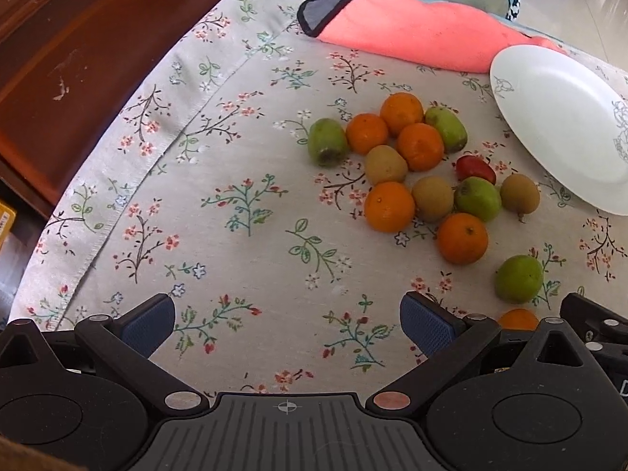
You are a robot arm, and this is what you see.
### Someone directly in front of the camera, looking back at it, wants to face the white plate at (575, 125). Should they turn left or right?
left

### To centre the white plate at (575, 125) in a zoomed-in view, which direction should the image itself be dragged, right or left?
left

